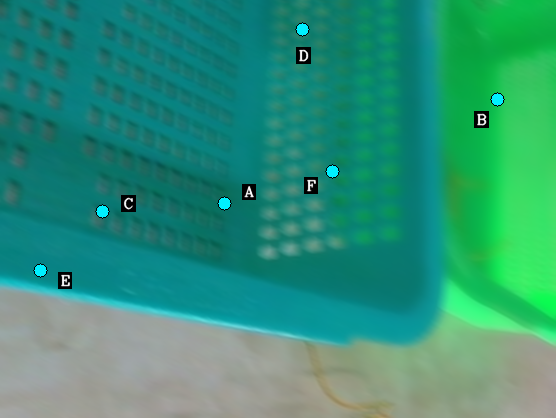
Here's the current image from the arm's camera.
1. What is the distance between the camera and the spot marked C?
About 0.270 m
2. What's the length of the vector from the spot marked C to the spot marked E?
About 0.131 m
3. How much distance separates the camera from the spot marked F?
About 0.298 m
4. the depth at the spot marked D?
About 0.343 m
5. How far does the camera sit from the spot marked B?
About 0.570 m
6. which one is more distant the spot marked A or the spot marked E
The spot marked A
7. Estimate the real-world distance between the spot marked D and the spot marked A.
About 0.109 m
